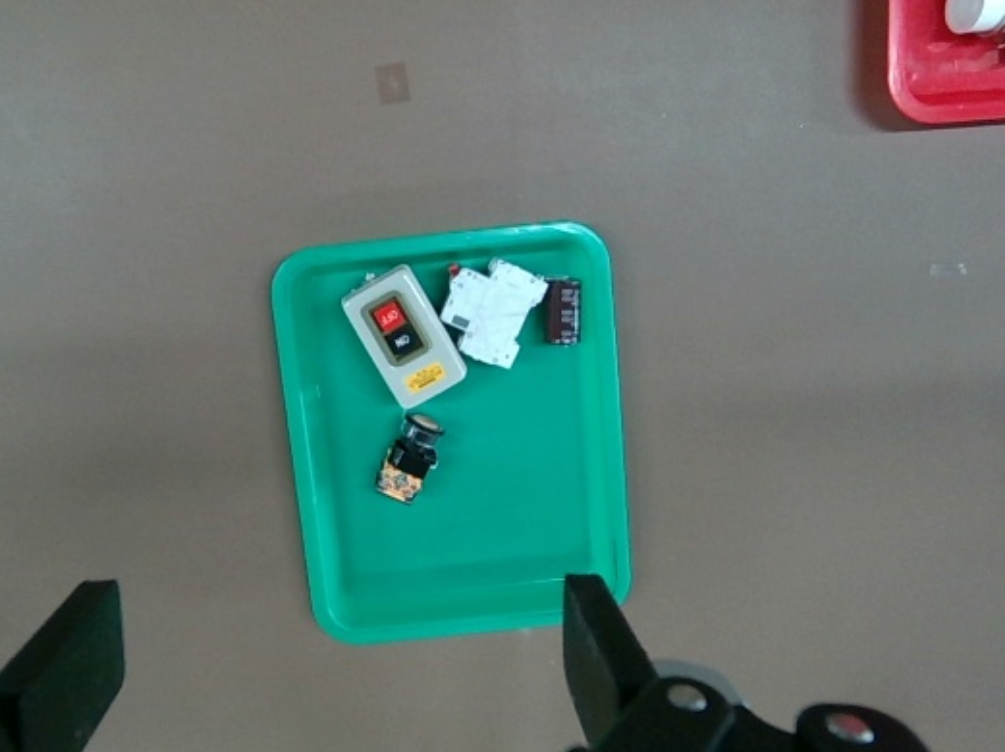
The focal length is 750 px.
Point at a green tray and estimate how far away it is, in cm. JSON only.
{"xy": [523, 504], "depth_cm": 63.0}
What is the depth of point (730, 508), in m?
0.631
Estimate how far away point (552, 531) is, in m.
0.633
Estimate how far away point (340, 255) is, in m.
0.581
